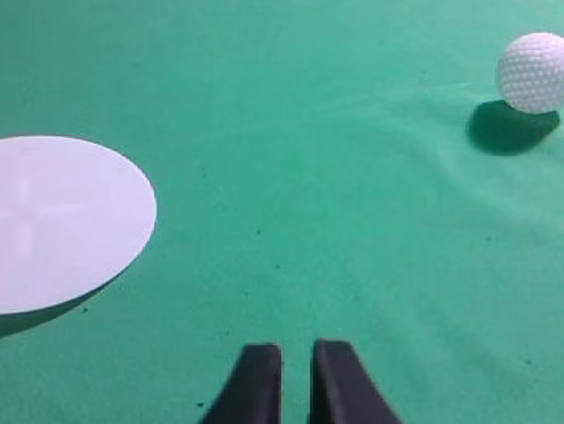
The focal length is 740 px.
What would the camera-frame (x right, y up, z backward) coordinates of the ball be, in cm, if you shifted the origin to the gripper's fingertips?

(11.8, 9.4, -23.6)

